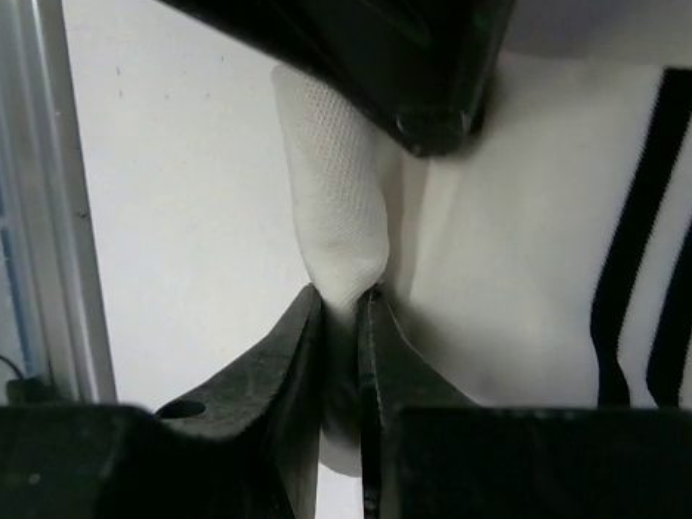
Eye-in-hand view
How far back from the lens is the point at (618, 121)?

Maybe 4.2 inches.

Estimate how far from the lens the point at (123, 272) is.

Maybe 9.3 inches.

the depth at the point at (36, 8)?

It's roughly 8.9 inches from the lens.

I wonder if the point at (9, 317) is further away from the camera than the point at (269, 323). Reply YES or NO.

YES

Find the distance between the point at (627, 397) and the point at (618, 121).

They're about 2.2 inches apart.

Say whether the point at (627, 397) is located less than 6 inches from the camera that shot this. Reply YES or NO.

YES

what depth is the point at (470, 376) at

5.6 inches.

